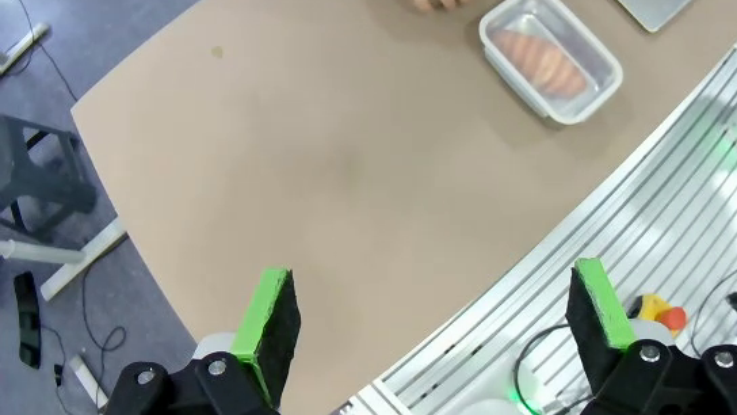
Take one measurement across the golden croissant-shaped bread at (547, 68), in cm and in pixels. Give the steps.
Real size ≈ 13.1 cm
Opposite edges: (510, 31), (574, 95)
Size in the image = √((574 - 510)² + (95 - 31)²) = 91 px
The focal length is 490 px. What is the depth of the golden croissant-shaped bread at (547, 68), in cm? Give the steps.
Distance from the camera = focal length × real size / size in the image = 490 × 13.1 / 91 = 70.5 cm
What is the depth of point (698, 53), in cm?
72.7
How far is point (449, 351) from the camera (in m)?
0.712
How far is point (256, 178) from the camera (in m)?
0.626
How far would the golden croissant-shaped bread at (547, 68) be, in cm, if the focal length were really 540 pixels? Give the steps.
Distance from the camera = focal length × real size / size in the image = 540 × 13.1 / 91 = 77.7 cm
